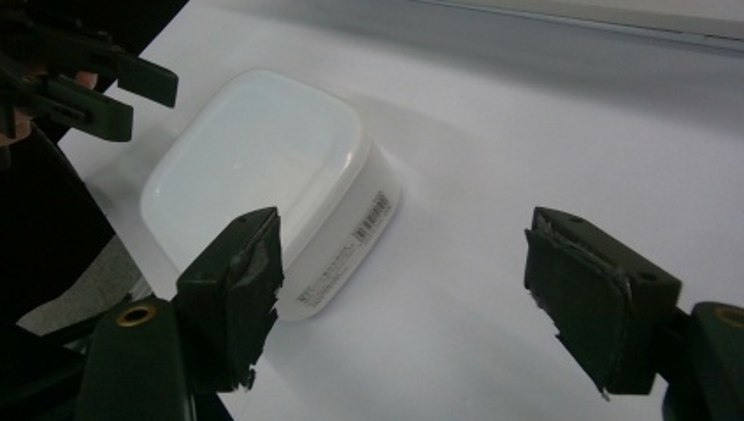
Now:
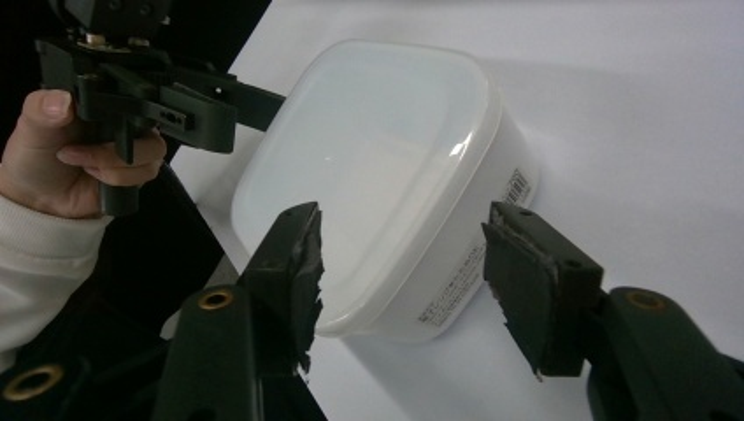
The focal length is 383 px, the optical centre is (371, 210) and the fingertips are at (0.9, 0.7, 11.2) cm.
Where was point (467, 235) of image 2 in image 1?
[340, 237]
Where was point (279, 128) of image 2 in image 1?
[195, 133]
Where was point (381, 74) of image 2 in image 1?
[284, 100]
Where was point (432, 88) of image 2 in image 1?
[322, 121]
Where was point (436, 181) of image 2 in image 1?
[320, 191]
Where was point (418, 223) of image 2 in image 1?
[301, 223]
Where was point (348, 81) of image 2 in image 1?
[255, 100]
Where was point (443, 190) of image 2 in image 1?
[321, 200]
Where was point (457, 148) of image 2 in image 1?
[339, 167]
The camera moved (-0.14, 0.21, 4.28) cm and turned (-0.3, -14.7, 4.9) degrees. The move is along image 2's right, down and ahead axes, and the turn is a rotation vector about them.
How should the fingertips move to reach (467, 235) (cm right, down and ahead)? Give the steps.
In image 1: (340, 237)
Lens distortion: small
With the camera's turn undone = (340, 237) rotated by (0.3, 14.7, -4.9) degrees = (441, 234)
Parallax in x = 441 - 467 = -26 px
Pixels from centre = 441 - 371 = 70 px
Depth = (focal length * move right - pixels from centre * move ahead) / parallax = (383 * (-0.14) - 70 * 4.28) / (-26) = (-53.62 - 299.6) / (-26) = -353.22 / (-26) = 13.6 cm
Right of the camera = (x - centre x) * depth / focal length = (467 - 371) * 13.6 / 383 = 3.4 cm
Down from the camera = (y - centre y) * depth / focal length = (235 - 210) * 13.6 / 383 = 0.9 cm
Offset = (right, down, depth) - fingertips = (3.4, 0.9, 13.6) - (0.9, 0.7, 11.2) = (2.5, 0.2, 2.4) cm
Between the fingers? no
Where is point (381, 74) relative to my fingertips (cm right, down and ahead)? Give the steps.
In image 1: (284, 100)
Lens distortion: small
With the camera's turn undone = (284, 100) rotated by (0.3, 14.7, -4.9) degrees = (375, 104)
Parallax in y = 104 - 74 = 30 px
Pixels from centre = 104 - 210 = -106 px
Depth = (focal length * move down - pixels from centre * move ahead) / parallax = (383 * 0.21 - (-106) * 4.28) / 30 = (80.43 - (-453.68)) / 30 = 534.11 / 30 = 17.8 cm
Right of the camera = (x - centre x) * depth / focal length = (381 - 371) * 17.8 / 383 = 0.5 cm
Down from the camera = (y - centre y) * depth / focal length = (74 - 210) * 17.8 / 383 = -6.3 cm
Offset = (right, down, depth) - fingertips = (0.5, -6.3, 17.8) - (0.9, 0.7, 11.2) = (-0.4, -7.0, 6.6) cm
Between the fingers? no
